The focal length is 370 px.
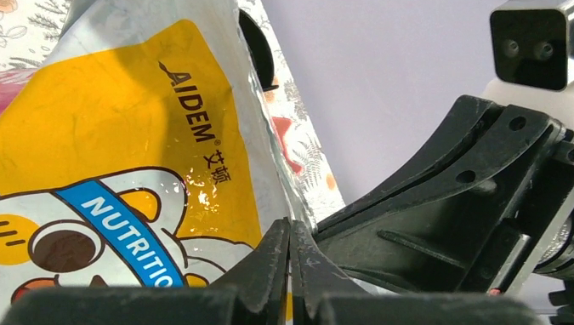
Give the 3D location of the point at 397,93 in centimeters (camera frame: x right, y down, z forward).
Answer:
(21.4, -13.4, 71.1)

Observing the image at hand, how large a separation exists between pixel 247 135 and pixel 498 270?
4.77 inches

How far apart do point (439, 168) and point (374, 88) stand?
1.905 feet

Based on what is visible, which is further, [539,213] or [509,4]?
[509,4]

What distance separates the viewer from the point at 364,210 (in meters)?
0.163

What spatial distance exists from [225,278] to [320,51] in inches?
27.55

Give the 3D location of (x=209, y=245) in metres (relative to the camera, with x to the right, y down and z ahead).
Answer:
(-0.035, 0.038, 0.166)

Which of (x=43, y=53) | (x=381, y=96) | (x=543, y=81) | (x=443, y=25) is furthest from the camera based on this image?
(x=381, y=96)

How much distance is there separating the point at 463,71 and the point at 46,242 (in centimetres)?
68.2

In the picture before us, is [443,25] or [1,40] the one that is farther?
[443,25]

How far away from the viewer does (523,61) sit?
0.189 metres

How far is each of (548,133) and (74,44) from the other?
0.190 metres

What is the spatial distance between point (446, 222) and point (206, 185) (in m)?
0.110

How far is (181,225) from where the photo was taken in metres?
0.157

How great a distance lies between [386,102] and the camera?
2.381 ft

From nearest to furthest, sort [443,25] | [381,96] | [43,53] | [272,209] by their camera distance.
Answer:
[272,209] → [43,53] → [443,25] → [381,96]

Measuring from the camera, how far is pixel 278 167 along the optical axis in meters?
0.133

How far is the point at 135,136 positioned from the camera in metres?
0.134

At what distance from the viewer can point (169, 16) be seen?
126 mm

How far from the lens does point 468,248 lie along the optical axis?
16.2 centimetres

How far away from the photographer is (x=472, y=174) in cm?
16.0

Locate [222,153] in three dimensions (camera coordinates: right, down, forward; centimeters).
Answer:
(-2.6, -0.3, 14.9)
